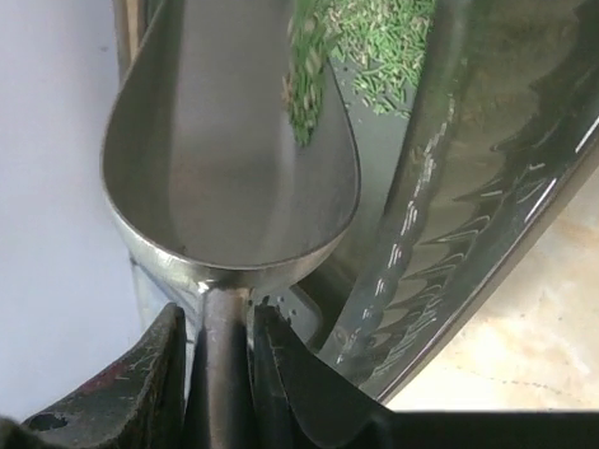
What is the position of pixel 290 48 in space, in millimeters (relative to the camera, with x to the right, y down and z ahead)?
(-4, -68, 216)

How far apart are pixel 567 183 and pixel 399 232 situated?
4.7 centimetres

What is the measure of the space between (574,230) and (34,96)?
1.721ft

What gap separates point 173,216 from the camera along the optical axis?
0.533 ft

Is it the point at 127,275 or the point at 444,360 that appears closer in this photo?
the point at 444,360

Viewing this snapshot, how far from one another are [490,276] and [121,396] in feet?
0.468

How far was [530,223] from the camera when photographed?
171 mm

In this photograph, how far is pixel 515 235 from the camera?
0.176 metres

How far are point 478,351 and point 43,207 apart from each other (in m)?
0.517

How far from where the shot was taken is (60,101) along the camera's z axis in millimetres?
578

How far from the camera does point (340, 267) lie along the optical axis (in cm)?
33.8

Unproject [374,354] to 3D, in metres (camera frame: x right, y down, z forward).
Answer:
(0.030, 0.053, 0.228)

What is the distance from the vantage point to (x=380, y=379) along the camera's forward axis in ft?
0.809

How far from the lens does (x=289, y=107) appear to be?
20.3cm

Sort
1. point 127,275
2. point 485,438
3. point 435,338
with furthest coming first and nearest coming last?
point 127,275 → point 435,338 → point 485,438

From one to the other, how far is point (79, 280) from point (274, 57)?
57.8cm

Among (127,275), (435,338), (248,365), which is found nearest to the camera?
(248,365)

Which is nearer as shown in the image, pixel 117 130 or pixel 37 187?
pixel 117 130

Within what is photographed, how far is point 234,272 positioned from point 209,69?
9.5 centimetres

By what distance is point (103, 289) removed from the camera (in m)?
0.730

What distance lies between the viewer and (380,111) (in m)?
0.292

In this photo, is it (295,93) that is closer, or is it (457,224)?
(457,224)

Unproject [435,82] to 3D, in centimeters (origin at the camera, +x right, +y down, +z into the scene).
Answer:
(3.1, -3.3, 13.2)
